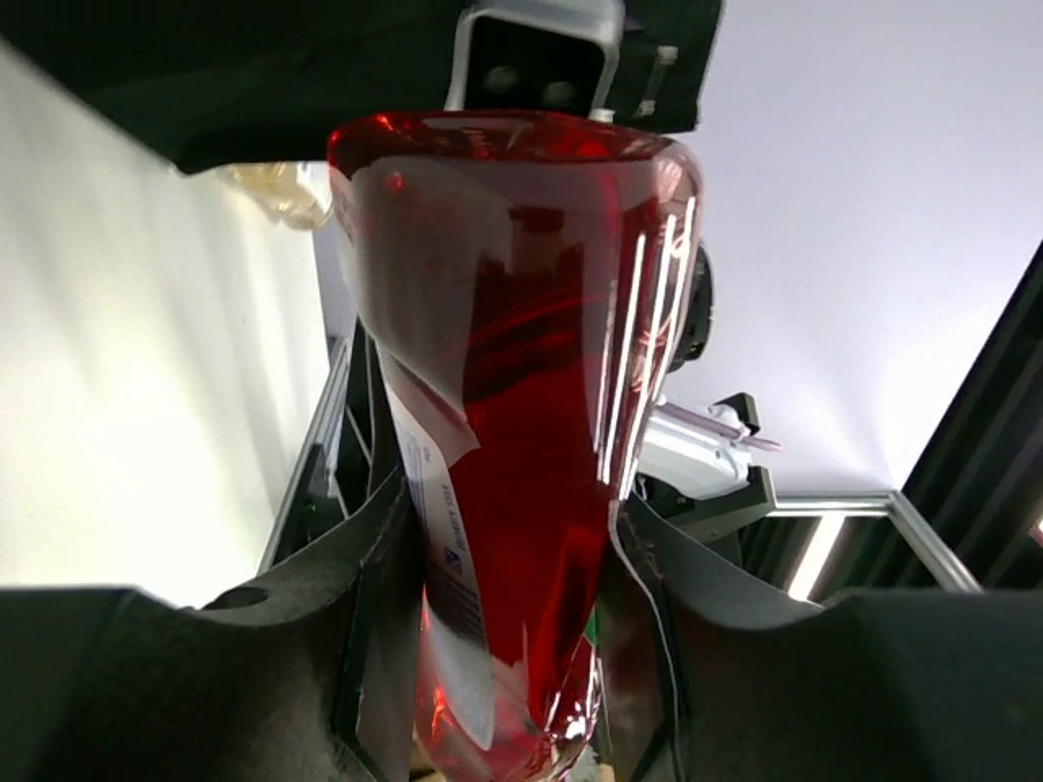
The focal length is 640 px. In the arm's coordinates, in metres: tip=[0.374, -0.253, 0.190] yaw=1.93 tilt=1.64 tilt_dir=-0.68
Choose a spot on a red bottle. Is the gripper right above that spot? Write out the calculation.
Red bottle: at (519, 248)
Spot straight below the gripper: left of the picture
Error right in the picture ~ 0.052 m
Error up in the picture ~ -0.058 m
Picture right, in the arm's axes = (cos(yaw), sin(yaw)) = (cos(1.93), sin(1.93)) = (-0.352, 0.936)
Picture up, in the arm's axes = (-sin(yaw), cos(yaw)) = (-0.936, -0.352)
Move = error right * picture right + error up * picture up = 0.052 * (-0.352, 0.936) + (-0.058) * (-0.936, -0.352) = (0.036, 0.069) m
Target = tip + move = (0.374, -0.253) + (0.036, 0.069) = (0.410, -0.184) m
Length of the move = sqrt(0.036**2 + 0.069**2) = 0.078 m
Lined up (within 0.02 m)? 0.078 >= 0.02, so no
